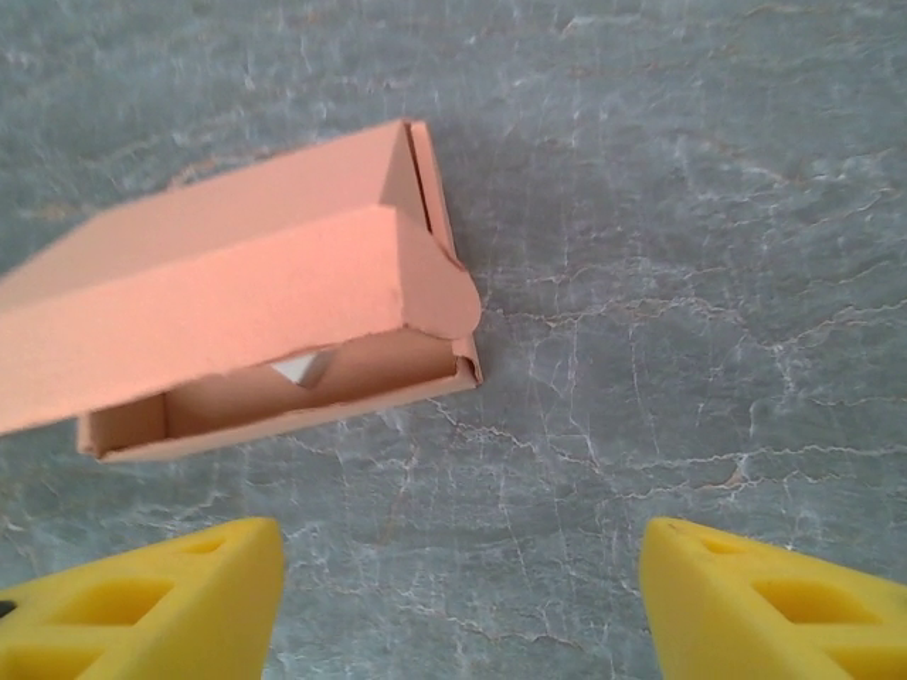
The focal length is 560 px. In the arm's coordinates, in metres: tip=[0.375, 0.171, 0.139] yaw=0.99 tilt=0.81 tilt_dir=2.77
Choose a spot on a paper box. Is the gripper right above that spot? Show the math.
Paper box: pixel (175, 325)
Where the gripper would land: (531, 534)
Error right in the picture ≈ -0.071 m
Error up in the picture ≈ 0.048 m
Picture right, in the arm's axes = (cos(yaw), sin(yaw)) = (cos(0.99), sin(0.99)) = (0.549, 0.836)
Picture up, in the arm's axes = (-sin(yaw), cos(yaw)) = (-0.836, 0.549)
Move = error right × picture right + error up × picture up = -0.071 × (0.549, 0.836) + 0.048 × (-0.836, 0.549) = (-0.079, -0.033) m
Goal = tip + move = (0.375, 0.171) + (-0.079, -0.033) = (0.296, 0.138) m
Distance to move = √((-0.079)² + (-0.033)²) = 0.086 m
Lined up (within 0.02 m)? 0.086 ≥ 0.02, so no
